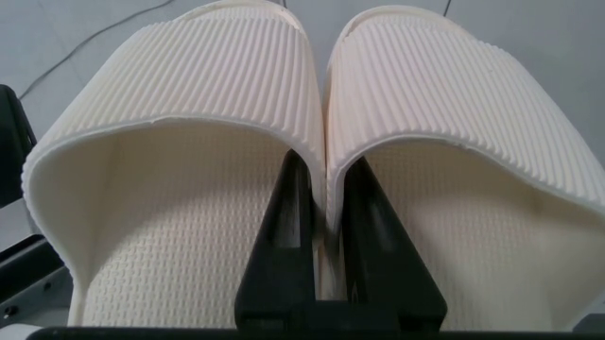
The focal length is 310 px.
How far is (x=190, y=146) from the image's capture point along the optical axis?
0.13 meters
